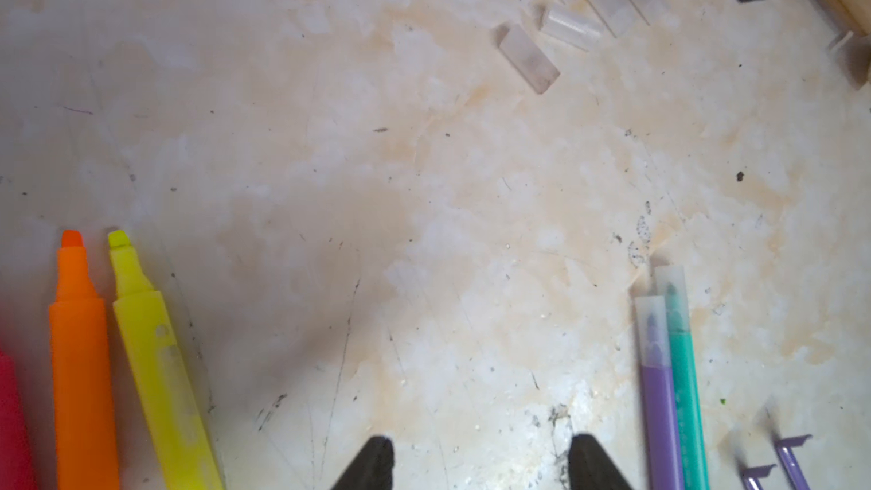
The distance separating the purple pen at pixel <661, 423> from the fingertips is 14.9 cm.
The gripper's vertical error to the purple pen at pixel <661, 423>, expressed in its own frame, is 8.4 cm down.
